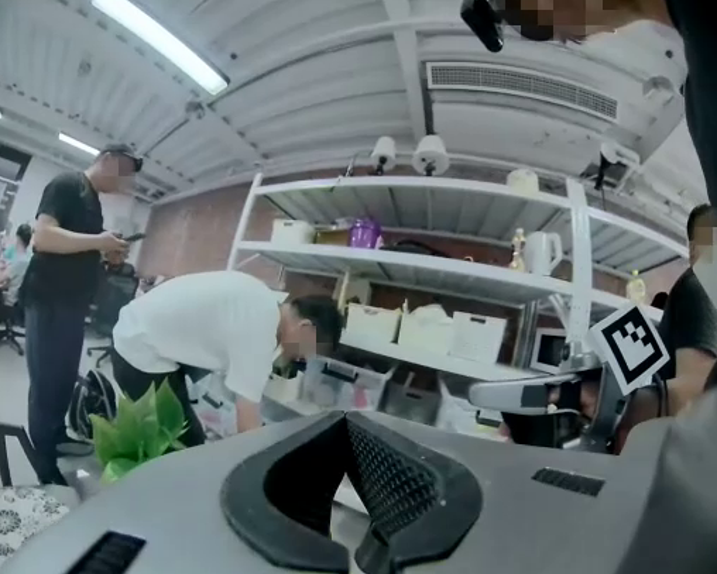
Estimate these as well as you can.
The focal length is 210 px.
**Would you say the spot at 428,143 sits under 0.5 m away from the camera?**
No

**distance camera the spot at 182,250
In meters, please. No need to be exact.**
2.8

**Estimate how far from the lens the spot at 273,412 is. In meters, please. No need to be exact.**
1.0

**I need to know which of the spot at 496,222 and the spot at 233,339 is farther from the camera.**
spot at 496,222

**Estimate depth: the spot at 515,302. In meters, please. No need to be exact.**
1.3

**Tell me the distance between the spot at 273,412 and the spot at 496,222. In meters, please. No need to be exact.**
1.8

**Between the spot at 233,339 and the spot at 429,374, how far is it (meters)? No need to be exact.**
1.1

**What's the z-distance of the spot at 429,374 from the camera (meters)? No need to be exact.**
1.3

